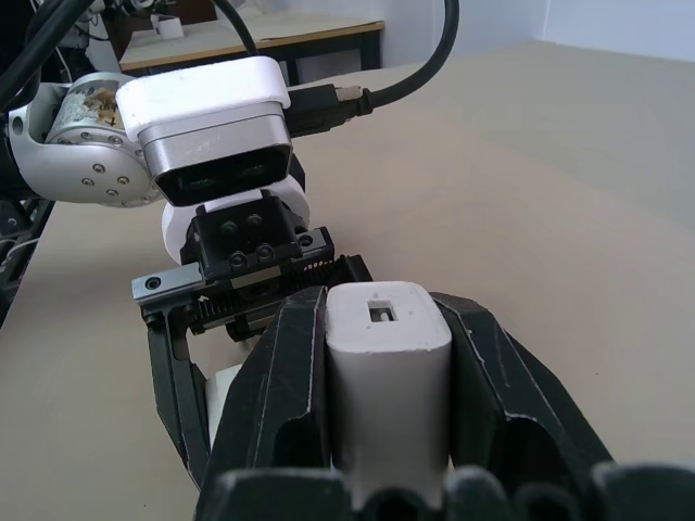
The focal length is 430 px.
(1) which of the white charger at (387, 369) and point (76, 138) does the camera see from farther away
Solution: The farther one is point (76, 138).
